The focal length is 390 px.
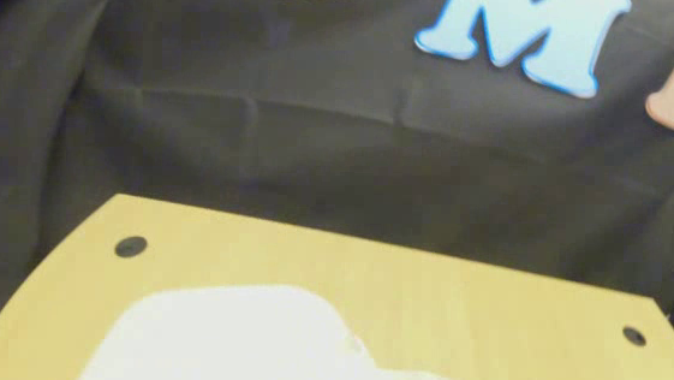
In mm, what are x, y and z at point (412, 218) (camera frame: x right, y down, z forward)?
(186, 79, 933)

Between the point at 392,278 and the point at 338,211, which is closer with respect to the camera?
the point at 392,278

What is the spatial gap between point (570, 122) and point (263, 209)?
2.585 feet

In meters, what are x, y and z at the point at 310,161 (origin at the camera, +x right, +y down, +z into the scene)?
(-0.066, -0.078, 0.933)

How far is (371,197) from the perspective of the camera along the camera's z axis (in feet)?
3.06

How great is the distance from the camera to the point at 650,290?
805 mm

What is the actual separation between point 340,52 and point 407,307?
2.081 feet

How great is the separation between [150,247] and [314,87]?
51.1cm

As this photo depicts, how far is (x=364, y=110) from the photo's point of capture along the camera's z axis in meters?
0.87

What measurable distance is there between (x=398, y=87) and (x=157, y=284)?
0.64 m

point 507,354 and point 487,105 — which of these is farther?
point 487,105

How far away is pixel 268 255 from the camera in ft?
2.14

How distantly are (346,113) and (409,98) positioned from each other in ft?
0.47

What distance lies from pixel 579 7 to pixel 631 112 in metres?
0.32

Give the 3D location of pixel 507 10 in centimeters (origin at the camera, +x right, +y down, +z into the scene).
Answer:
(31.7, -47.4, 71.1)

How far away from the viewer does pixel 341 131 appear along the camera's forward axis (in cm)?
89.5

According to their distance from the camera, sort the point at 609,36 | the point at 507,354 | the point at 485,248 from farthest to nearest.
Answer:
the point at 485,248
the point at 609,36
the point at 507,354

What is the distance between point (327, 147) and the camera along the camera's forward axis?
0.91 meters

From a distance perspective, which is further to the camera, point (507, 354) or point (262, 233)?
point (262, 233)

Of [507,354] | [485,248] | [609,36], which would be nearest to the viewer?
[507,354]

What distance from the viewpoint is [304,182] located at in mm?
955

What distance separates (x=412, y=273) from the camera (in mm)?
646

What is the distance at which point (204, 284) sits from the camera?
56.7cm
